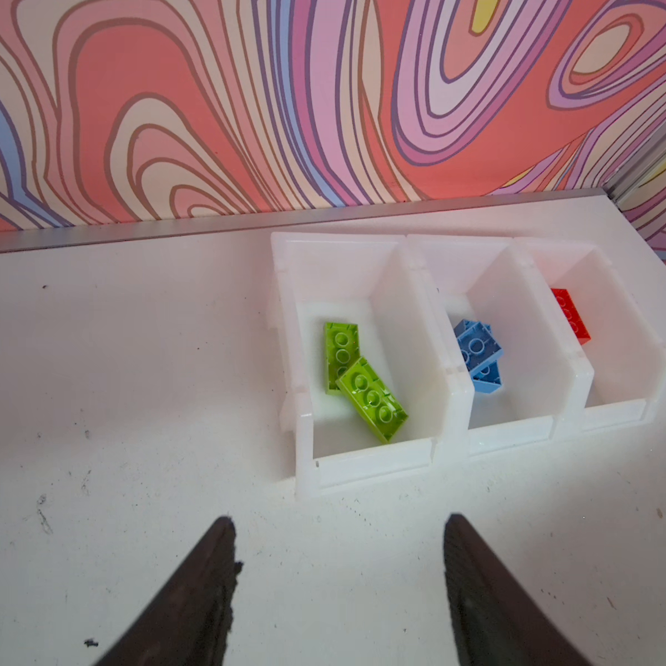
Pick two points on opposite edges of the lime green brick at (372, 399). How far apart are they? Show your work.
Physical span ≈ 6.4 cm
Edge pixels: (348, 368), (397, 430)
Apparent span = √((397 - 348)² + (430 - 368)²) = 79 px
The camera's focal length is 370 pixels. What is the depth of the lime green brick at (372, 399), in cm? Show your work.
Depth = focal length × physical span / apparent span = 370 × 6.4 / 79 = 30.0 cm
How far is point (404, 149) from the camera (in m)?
0.447
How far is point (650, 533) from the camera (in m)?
0.347
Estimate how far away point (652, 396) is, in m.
0.364
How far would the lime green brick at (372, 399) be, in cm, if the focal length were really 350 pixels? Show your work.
Depth = focal length × physical span / apparent span = 350 × 6.4 / 79 = 28.4 cm
